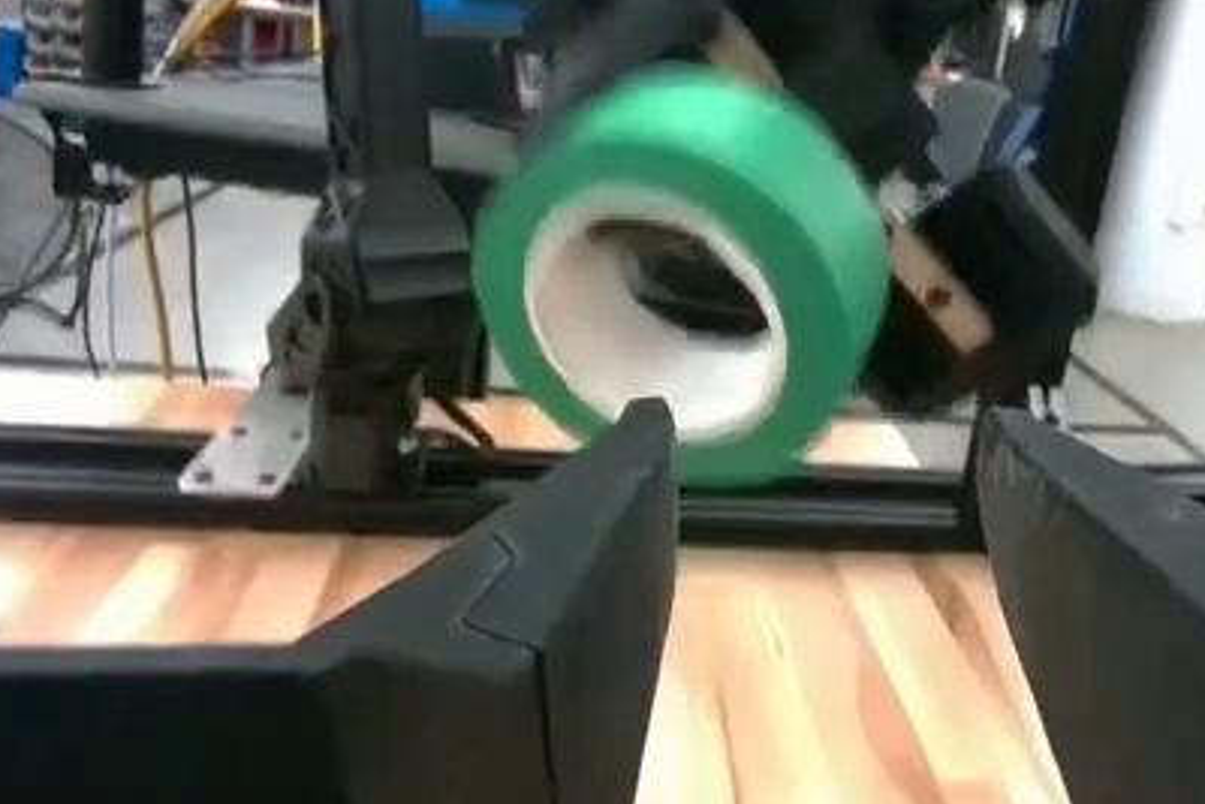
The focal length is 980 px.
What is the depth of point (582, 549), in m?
0.072
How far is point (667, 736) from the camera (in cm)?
40.2
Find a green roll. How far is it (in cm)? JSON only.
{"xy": [697, 158], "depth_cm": 13.5}
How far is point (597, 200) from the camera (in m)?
0.142
